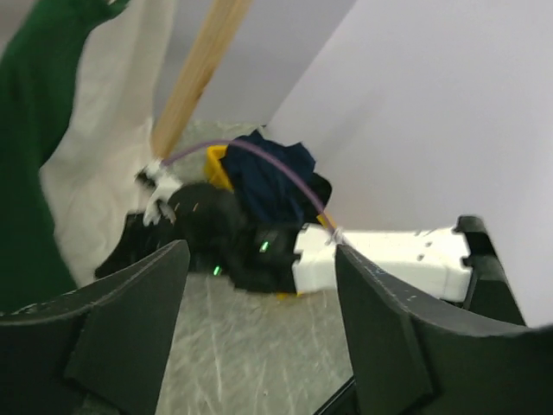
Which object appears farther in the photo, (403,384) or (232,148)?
(232,148)

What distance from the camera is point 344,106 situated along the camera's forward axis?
0.89 meters

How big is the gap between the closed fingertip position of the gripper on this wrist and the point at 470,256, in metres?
0.27

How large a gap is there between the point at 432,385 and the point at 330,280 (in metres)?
0.32

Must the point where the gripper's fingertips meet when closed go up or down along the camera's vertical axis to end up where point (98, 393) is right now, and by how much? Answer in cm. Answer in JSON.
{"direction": "down", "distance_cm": 2.4}

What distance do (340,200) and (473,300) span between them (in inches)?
24.97

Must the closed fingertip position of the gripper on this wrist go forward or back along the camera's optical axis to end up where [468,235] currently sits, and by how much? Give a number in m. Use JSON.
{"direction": "forward", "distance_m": 0.195}

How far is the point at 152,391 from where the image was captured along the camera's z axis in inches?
4.25

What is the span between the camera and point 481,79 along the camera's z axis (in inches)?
26.64

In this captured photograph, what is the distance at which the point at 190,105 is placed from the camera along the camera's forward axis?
19.35 inches

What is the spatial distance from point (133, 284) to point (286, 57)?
0.89 metres

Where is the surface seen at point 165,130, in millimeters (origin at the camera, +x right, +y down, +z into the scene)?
(-173, -125, 530)

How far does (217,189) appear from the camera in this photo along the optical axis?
36.9 centimetres

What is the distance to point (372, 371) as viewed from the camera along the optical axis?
9.1 cm

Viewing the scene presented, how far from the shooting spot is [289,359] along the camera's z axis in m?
0.61

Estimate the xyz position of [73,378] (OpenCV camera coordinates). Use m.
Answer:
(-0.040, 0.033, 0.066)

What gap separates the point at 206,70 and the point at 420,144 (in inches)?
21.15

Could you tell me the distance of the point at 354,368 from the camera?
4.42 inches

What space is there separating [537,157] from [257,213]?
0.54 m

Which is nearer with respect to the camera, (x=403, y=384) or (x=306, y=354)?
(x=403, y=384)

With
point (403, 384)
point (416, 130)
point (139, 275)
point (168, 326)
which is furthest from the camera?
point (416, 130)

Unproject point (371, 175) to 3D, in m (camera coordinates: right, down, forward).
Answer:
(0.248, -0.089, 0.866)

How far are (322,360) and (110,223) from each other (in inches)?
18.04

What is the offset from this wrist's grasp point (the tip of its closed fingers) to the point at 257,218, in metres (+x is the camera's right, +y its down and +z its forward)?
(-0.030, -0.001, 0.520)

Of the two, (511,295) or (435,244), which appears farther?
(435,244)

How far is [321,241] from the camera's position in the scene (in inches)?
14.83

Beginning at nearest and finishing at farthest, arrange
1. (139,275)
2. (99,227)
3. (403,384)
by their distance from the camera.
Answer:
(403,384) < (139,275) < (99,227)
